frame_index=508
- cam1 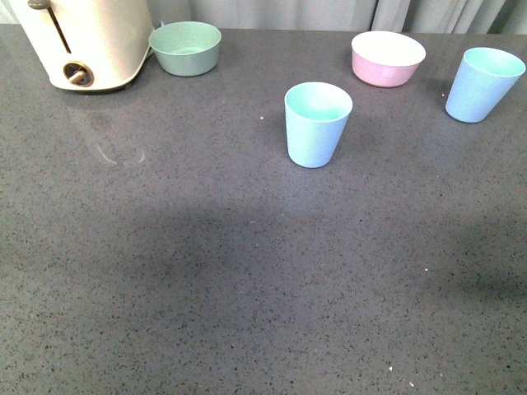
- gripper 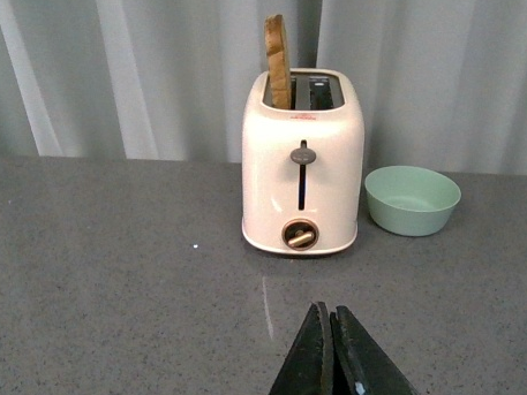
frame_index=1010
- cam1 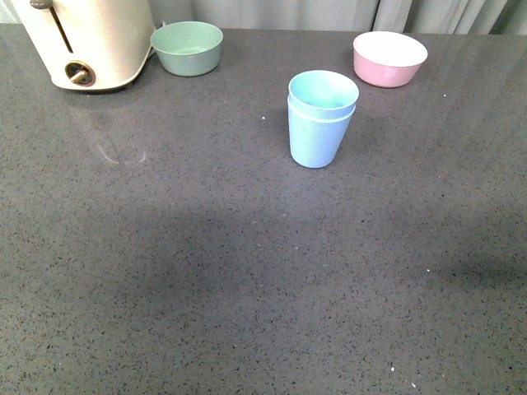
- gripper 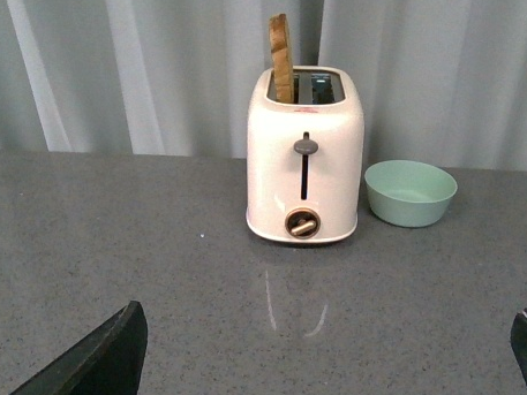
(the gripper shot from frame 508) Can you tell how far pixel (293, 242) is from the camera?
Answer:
487 mm
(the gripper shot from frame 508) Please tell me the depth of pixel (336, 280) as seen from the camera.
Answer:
491 mm
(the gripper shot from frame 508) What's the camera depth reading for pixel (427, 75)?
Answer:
654 mm
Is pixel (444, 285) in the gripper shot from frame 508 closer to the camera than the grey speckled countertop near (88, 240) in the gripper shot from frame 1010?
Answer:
yep
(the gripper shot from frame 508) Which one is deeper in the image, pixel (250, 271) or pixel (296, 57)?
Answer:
pixel (296, 57)
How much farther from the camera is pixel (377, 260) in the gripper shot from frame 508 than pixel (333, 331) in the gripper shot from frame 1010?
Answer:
94 mm
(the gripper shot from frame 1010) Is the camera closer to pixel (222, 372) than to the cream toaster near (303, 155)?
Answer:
yep
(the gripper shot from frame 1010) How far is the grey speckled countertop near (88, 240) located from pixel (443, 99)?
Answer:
539 mm
